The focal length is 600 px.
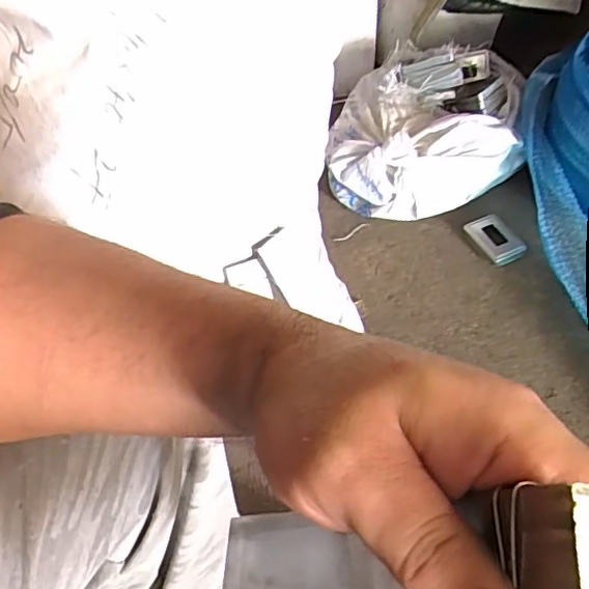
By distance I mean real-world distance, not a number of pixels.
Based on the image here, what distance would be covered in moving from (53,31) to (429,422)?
0.494 m

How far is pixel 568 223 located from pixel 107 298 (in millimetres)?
918

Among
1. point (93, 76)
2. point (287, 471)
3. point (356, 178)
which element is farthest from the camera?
point (356, 178)

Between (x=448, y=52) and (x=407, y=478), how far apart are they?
1.086 metres

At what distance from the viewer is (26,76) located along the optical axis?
1.793 ft

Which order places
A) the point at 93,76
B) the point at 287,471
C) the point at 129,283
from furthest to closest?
the point at 93,76 > the point at 129,283 > the point at 287,471

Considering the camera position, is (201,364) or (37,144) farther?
(37,144)

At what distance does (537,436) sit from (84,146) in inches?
20.75

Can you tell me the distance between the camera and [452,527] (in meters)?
0.167

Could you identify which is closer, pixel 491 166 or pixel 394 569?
pixel 394 569

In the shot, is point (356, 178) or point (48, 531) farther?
point (356, 178)

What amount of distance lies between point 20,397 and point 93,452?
86 millimetres

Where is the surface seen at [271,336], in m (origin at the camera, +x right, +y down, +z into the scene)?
(-0.009, 0.016, 0.230)

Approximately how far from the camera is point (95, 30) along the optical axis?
1.703 ft

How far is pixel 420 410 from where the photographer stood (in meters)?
0.180

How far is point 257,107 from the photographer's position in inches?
25.19

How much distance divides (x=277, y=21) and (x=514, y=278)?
0.613 metres

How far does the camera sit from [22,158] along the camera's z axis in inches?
23.56

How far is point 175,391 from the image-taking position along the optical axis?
248 millimetres

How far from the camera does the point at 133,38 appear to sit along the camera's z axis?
53.2cm

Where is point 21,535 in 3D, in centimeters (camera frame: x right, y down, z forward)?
(-15.1, 13.3, 33.1)

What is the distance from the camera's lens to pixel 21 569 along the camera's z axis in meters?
0.330

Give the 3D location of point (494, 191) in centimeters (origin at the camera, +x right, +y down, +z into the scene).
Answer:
(37.9, -19.6, 113.8)
